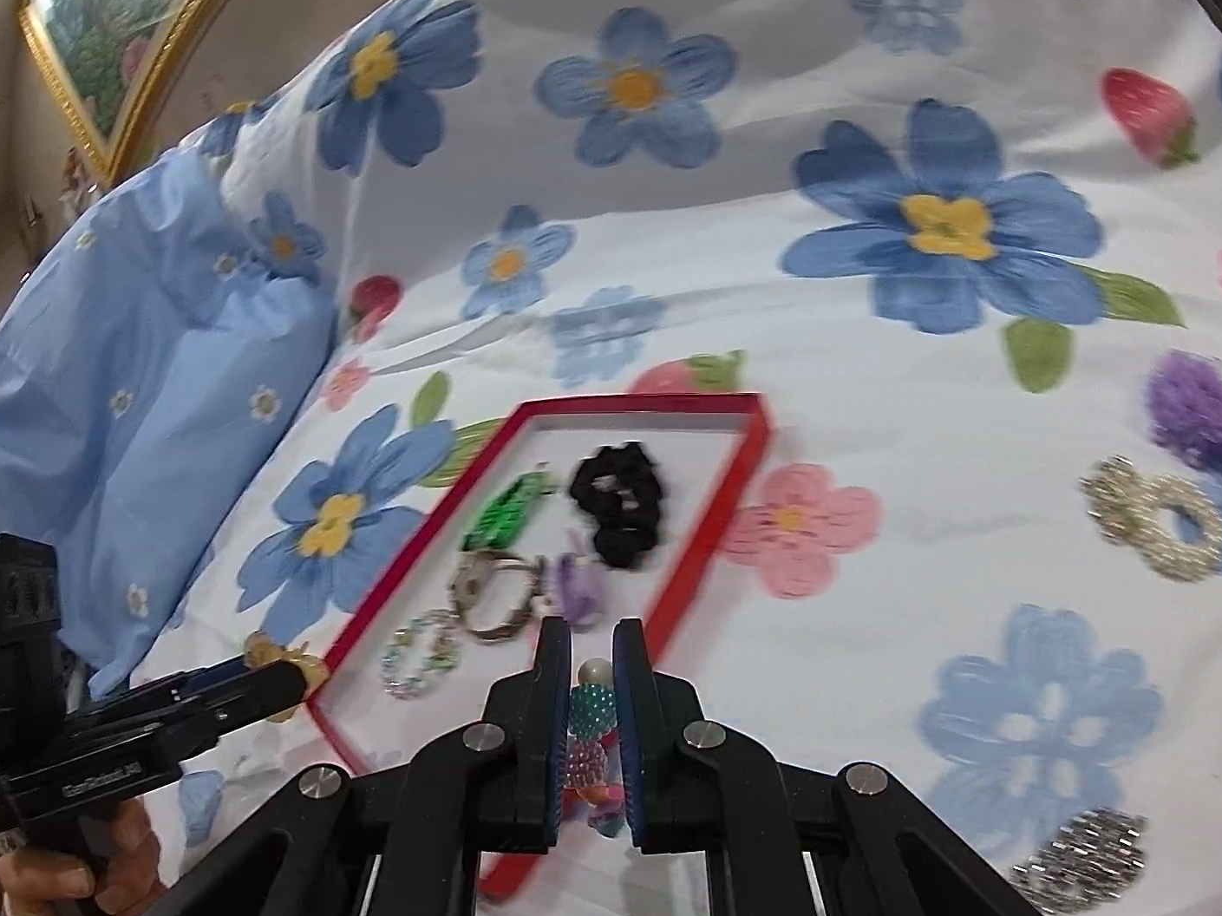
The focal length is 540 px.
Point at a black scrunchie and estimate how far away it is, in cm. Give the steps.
Location: (615, 488)
Endpoints: (594, 518), (661, 487)
Span in the image = sqrt((661 - 594)^2 + (518 - 487)^2) = 74 px
Physical span: about 4.2 cm
Distance from the camera = focal length * physical span / span in the image = 540 * 4.2 / 74 = 30.6 cm
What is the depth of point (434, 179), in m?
0.501
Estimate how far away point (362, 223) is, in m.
0.572
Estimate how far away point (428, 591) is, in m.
0.355
